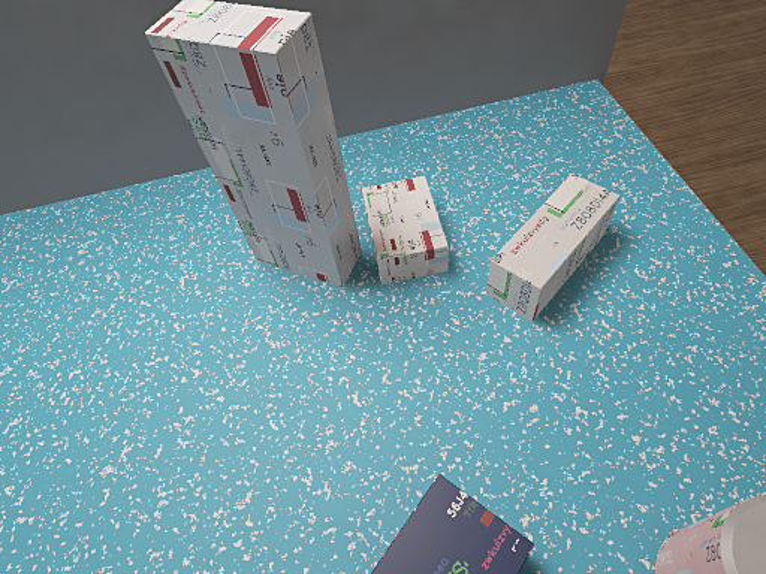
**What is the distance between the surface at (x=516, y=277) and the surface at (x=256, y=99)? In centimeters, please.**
25.8 centimeters.

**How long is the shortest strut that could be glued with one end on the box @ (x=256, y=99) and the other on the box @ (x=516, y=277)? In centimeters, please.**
14.2 centimeters.

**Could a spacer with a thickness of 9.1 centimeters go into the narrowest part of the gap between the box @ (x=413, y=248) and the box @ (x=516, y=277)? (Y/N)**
N.

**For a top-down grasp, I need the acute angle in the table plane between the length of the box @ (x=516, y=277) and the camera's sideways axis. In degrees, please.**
48°.

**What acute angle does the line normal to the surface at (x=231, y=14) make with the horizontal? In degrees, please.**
90°.

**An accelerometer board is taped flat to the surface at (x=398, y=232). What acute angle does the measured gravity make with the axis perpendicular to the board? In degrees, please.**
0°.

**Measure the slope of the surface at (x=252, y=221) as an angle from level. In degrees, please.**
90°.

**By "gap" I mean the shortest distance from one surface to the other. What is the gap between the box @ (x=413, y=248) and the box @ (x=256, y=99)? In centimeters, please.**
1.3 centimeters.

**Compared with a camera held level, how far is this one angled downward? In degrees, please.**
55°.

